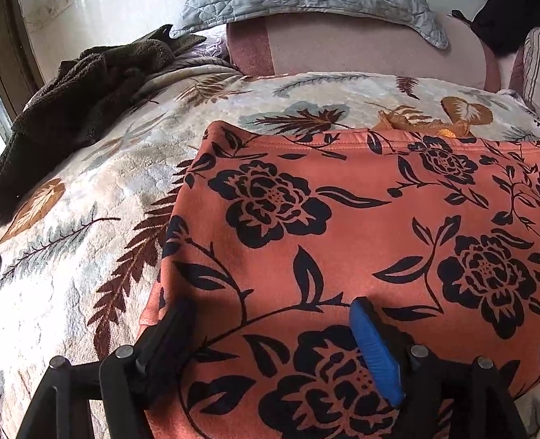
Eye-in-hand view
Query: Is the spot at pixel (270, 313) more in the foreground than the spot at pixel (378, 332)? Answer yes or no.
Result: No.
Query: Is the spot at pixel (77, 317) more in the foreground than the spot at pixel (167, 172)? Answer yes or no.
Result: Yes.
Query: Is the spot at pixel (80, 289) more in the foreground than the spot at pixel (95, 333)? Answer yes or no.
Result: No.
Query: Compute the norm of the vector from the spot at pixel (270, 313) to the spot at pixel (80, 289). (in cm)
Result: Approximately 14.9 centimeters.
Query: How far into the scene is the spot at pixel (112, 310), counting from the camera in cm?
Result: Approximately 13.5 centimeters.
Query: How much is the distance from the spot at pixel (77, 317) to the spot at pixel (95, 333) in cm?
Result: Approximately 2.4 centimeters.
